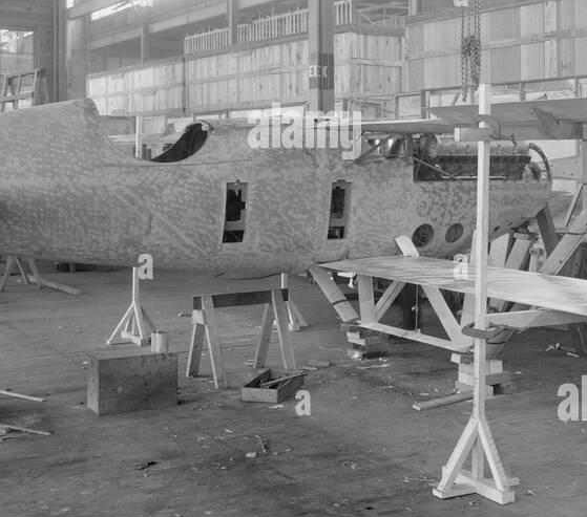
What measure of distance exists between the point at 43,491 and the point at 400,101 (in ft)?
41.9

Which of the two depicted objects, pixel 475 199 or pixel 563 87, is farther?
pixel 563 87

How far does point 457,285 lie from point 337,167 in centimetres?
207

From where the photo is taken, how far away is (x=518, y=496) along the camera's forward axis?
489 centimetres

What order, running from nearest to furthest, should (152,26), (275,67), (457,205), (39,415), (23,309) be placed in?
(39,415) < (457,205) < (23,309) < (275,67) < (152,26)

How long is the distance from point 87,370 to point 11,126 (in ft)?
8.71

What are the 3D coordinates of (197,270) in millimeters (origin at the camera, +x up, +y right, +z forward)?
(-85, -799, 7171)

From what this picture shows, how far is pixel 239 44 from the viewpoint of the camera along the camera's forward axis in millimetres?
21598

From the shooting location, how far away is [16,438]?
234 inches

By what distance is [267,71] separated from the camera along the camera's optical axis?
20455 mm

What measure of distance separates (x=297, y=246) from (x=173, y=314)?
385 centimetres

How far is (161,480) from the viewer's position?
5177 millimetres

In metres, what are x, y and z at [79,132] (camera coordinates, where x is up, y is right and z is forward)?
(0.96, -1.61, 6.36)

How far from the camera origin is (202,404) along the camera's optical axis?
6808 millimetres

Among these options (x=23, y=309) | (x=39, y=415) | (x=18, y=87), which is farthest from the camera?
(x=18, y=87)

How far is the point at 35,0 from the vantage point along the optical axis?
19.7 meters

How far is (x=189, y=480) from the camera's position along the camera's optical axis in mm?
5171

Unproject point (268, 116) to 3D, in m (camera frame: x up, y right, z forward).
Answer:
(1.24, -0.22, 7.34)

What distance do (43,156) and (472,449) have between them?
3.63 m

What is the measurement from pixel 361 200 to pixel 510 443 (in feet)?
8.84

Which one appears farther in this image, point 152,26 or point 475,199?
point 152,26

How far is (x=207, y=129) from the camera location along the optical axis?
7002 mm

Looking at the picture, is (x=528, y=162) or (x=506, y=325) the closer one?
(x=506, y=325)
